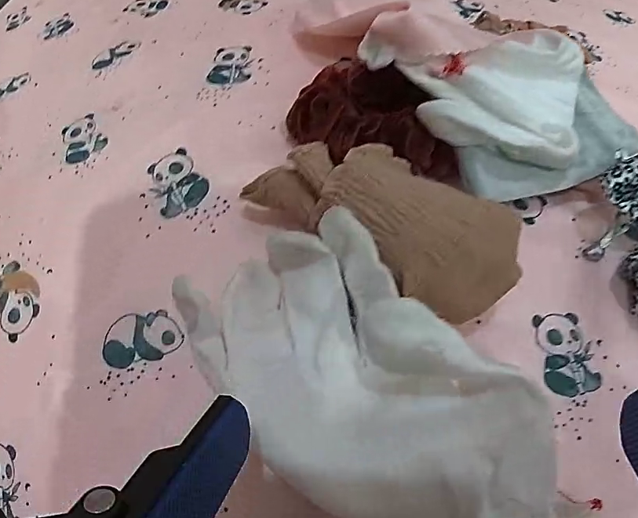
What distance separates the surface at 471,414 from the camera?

around 11.8 cm

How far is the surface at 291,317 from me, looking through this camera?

around 15.5 cm

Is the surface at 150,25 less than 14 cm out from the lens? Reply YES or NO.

NO

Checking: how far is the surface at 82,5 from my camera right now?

around 30.6 cm

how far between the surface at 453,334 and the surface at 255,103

around 15.6 cm

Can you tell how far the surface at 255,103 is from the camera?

around 22.8 cm

